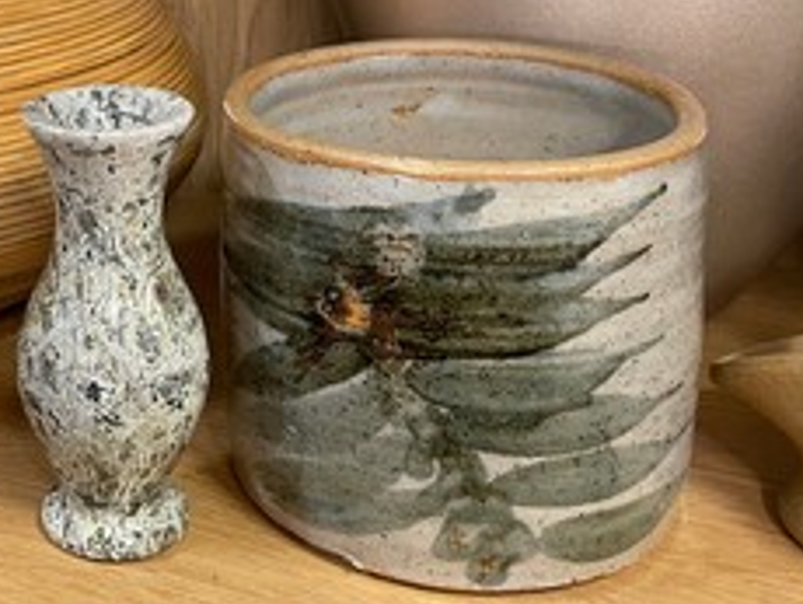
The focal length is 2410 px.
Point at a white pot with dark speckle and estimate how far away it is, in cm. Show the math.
Position in the image: (113, 322)
Edges: (109, 85), (116, 560)
Size in pixels = sqrt((116 - 109)^2 + (560 - 85)^2) = 475 px
Real size: about 13.0 cm
Depth = focal length * real size / size in pixels = 2410 * 13.0 / 475 = 66.0 cm
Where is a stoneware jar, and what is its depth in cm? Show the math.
Position in the image: (462, 308)
Edges: (420, 43), (511, 588)
Size in pixels = sqrt((511 - 420)^2 + (588 - 43)^2) = 553 px
Real size: about 14.7 cm
Depth = focal length * real size / size in pixels = 2410 * 14.7 / 553 = 64.1 cm
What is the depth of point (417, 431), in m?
0.640
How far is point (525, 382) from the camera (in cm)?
63.1
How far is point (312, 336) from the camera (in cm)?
65.3
